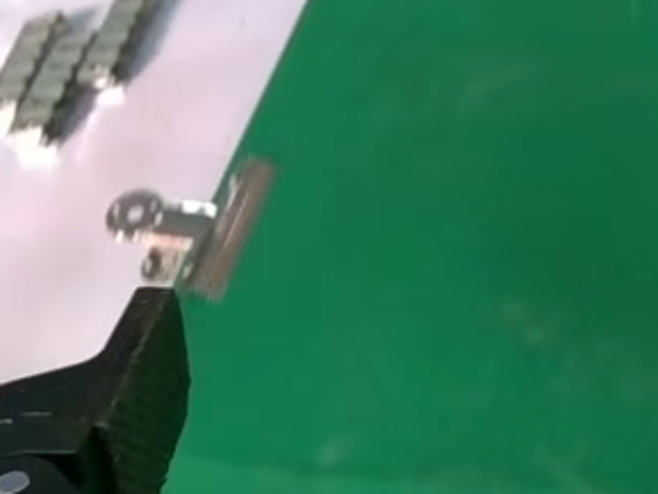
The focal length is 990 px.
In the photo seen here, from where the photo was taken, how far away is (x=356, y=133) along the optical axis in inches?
17.36

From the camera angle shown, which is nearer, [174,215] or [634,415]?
[634,415]

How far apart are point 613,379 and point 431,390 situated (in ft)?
0.200

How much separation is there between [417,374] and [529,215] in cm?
8.2

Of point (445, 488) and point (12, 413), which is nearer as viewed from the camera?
point (12, 413)

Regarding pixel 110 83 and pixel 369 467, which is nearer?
pixel 369 467

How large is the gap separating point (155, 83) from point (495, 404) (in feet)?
1.562

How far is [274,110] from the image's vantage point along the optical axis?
46.9cm

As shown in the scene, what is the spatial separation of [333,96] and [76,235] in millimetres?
246

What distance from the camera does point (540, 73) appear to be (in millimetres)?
434

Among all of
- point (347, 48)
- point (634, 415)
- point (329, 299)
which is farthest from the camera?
point (347, 48)

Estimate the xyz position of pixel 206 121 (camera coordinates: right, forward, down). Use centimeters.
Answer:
(-8.1, 68.2, -8.5)

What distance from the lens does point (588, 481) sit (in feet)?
0.965

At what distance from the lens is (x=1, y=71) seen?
0.776 m

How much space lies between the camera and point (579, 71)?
426 mm

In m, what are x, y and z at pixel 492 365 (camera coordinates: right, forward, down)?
(0.056, 0.334, 0.040)

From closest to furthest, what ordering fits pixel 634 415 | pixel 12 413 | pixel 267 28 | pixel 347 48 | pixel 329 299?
1. pixel 12 413
2. pixel 634 415
3. pixel 329 299
4. pixel 347 48
5. pixel 267 28

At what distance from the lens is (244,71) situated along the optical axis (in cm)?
70.9

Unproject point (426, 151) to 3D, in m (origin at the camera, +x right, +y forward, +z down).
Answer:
(0.042, 0.418, -0.040)

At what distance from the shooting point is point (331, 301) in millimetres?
375

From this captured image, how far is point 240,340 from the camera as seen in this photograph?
376 millimetres

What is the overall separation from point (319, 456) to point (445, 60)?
8.33 inches

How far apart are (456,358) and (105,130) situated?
17.14 inches
